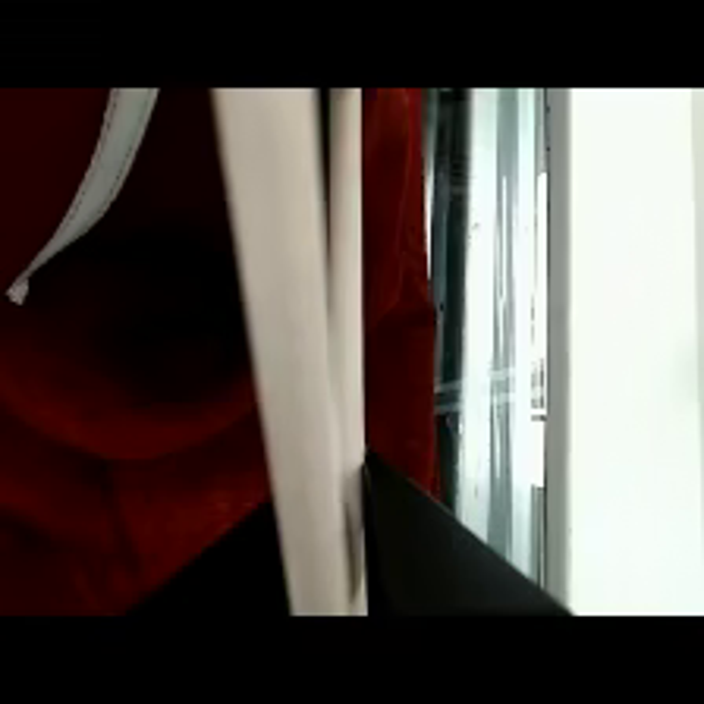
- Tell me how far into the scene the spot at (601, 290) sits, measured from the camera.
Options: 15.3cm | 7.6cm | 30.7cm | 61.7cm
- 30.7cm
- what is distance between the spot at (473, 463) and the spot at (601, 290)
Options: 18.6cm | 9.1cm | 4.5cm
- 9.1cm
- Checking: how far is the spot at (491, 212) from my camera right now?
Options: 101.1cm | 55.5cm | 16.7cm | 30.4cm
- 30.4cm
